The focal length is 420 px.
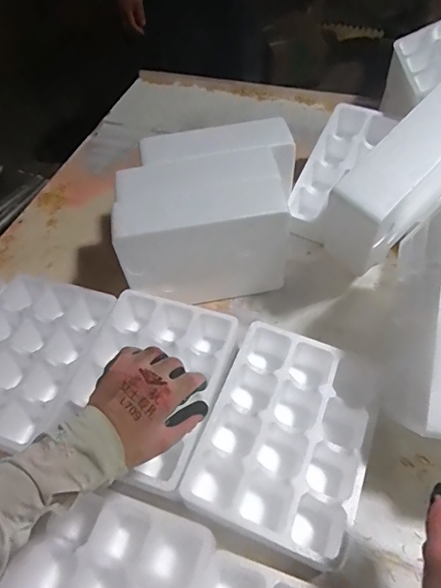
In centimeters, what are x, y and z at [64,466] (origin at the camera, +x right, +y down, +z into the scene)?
(-11.7, 13.0, 32.0)

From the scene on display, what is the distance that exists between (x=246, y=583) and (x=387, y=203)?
45.4 centimetres

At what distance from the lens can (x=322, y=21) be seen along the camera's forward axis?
2063 millimetres

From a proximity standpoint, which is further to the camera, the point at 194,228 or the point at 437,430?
the point at 194,228

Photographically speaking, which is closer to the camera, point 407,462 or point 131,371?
point 131,371

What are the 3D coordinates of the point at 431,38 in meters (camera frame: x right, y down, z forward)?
(0.349, -0.423, 0.702)

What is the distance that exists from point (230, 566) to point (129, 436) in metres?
0.244

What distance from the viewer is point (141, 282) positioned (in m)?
0.629

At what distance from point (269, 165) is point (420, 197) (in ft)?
0.682

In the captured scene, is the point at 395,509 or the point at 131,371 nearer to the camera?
the point at 131,371

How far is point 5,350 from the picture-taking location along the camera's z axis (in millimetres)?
605

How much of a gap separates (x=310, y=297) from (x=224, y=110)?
59.4cm

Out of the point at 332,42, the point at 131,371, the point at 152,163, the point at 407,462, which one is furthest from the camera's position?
the point at 332,42

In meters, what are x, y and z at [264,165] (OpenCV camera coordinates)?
(0.064, -0.187, 0.617)

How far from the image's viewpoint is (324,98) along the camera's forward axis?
3.286 feet

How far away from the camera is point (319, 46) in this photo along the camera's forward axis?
6.944 feet

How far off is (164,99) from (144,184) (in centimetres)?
59.5

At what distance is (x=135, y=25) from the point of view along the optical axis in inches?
50.38

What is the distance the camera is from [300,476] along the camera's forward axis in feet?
1.531

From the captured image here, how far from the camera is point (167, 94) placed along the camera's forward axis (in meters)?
1.091

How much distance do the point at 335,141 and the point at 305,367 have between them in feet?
1.355

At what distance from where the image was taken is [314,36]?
6.887 feet

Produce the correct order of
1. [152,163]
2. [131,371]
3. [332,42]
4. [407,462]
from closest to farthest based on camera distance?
[131,371]
[407,462]
[152,163]
[332,42]
